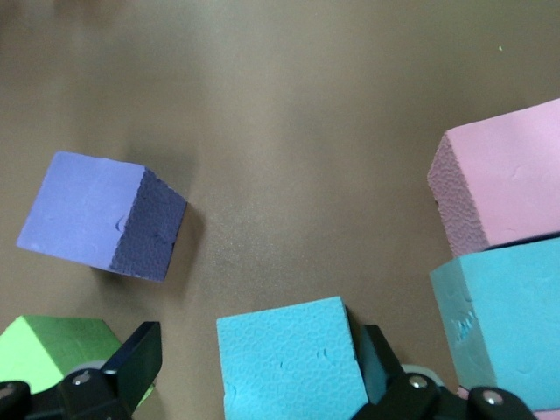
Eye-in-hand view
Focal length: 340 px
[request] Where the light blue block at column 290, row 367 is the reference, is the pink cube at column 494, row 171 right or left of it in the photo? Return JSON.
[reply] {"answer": "right"}
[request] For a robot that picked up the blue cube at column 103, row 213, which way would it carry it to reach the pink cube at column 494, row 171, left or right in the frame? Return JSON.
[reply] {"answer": "right"}
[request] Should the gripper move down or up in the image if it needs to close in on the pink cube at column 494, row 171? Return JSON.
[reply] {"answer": "up"}
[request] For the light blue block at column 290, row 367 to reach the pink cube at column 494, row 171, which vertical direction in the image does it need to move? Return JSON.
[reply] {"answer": "up"}
